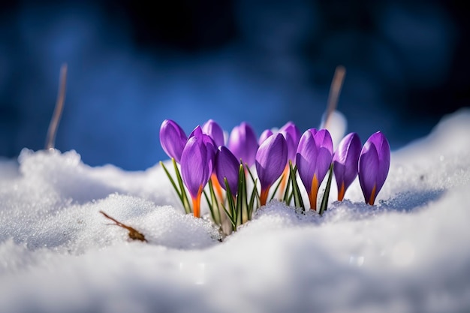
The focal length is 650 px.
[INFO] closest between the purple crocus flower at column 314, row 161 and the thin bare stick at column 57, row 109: the purple crocus flower
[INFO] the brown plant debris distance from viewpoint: 38.1 cm
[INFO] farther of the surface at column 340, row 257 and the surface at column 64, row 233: the surface at column 64, row 233
